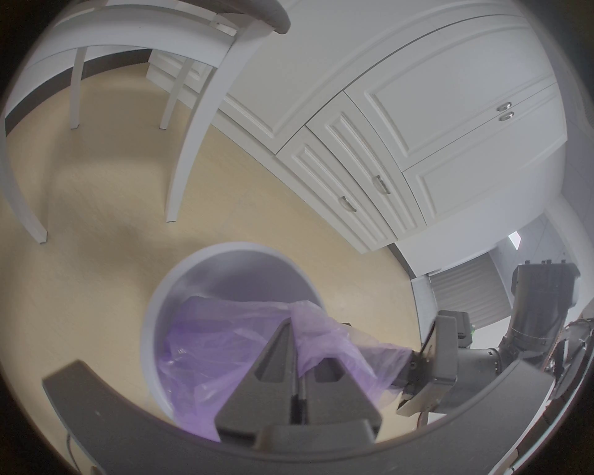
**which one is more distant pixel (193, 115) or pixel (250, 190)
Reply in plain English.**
Pixel (250, 190) is more distant.

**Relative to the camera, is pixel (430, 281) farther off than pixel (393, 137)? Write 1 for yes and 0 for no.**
1

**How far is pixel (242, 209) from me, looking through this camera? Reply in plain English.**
About 50.5 centimeters.

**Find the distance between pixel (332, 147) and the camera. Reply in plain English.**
56.1 centimeters, roughly.

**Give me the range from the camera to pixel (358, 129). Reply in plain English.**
Somewhere near 48.7 centimeters.

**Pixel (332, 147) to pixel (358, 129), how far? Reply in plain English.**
12.1 centimeters

